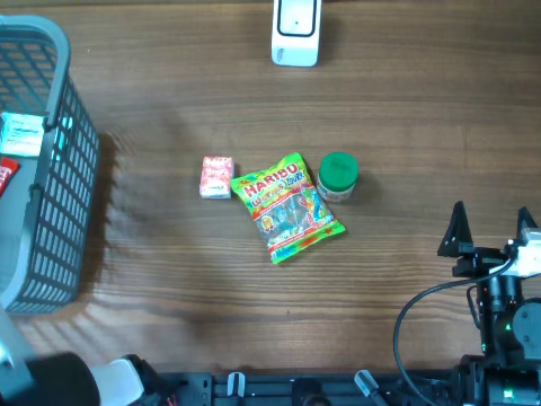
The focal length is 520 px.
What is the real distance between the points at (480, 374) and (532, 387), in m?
0.061
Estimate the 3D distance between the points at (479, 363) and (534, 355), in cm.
8.8
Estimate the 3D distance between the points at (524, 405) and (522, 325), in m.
0.113
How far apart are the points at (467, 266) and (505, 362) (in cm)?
12.9
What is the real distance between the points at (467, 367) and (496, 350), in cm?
7.1
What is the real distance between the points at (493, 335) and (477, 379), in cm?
5.9
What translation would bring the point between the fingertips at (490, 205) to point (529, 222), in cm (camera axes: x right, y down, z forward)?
4.8, 2.4, -1.5
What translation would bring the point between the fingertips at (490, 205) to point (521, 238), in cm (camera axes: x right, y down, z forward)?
4.5, 4.7, 0.3
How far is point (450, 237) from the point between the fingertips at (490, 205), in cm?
7.6
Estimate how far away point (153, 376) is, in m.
0.721
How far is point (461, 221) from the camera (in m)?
0.702
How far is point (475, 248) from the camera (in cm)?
67.7
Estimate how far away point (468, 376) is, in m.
0.668
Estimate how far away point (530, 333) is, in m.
0.582
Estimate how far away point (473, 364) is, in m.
0.667
